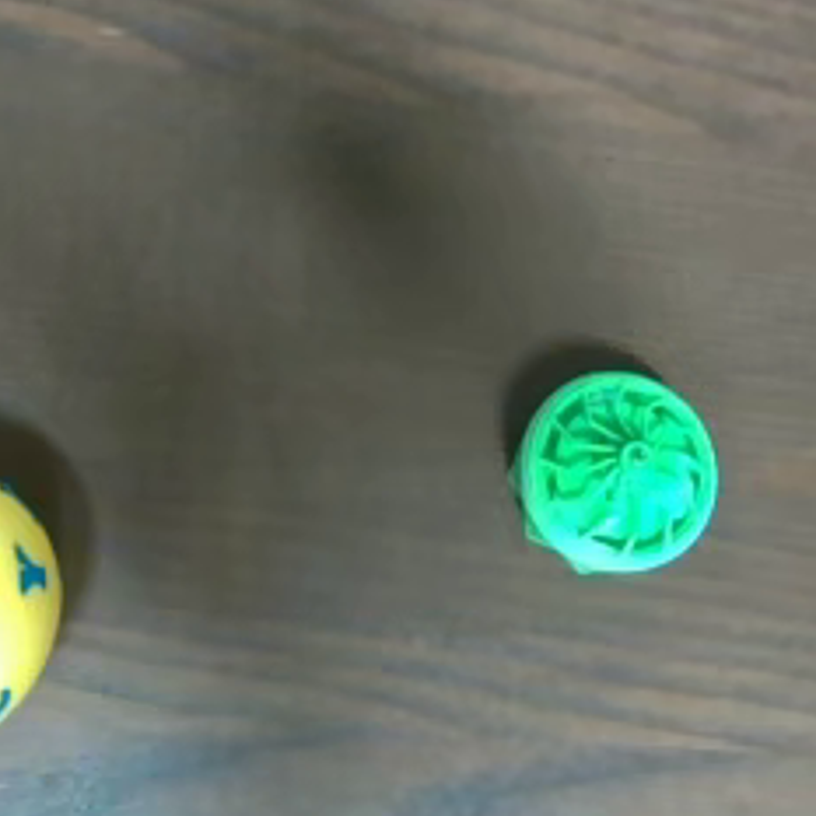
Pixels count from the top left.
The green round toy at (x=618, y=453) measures 5.2 centimetres across.
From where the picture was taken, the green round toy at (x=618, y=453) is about 29.1 centimetres away.
